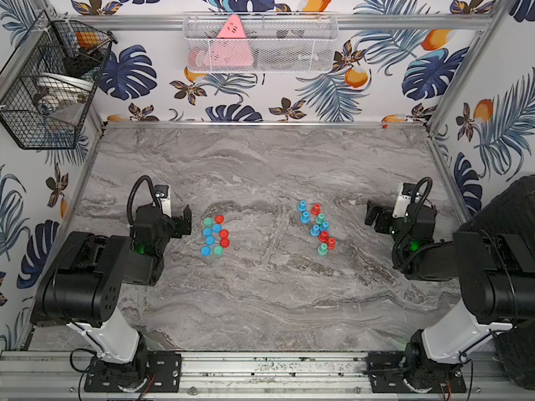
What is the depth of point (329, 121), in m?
1.285
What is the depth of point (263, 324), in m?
0.831
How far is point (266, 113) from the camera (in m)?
1.258
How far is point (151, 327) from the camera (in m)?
0.826
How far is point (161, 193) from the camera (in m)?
0.843
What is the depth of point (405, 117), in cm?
128.1
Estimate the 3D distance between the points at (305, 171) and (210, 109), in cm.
40.3
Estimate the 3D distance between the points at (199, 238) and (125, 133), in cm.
49.7
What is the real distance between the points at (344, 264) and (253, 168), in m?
0.399
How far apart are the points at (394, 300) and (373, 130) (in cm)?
58.9
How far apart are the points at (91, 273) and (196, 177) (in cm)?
57.4
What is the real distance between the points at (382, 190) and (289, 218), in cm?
30.6
